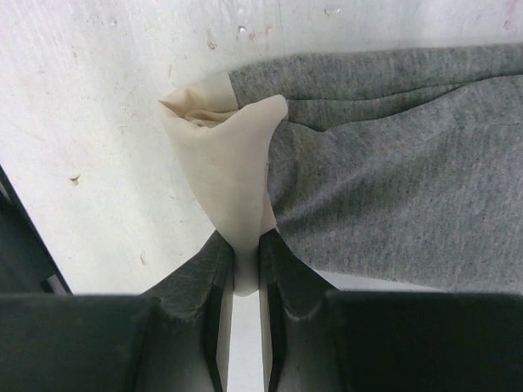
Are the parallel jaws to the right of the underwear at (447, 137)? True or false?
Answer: False
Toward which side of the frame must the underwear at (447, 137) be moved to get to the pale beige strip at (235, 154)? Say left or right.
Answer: Left
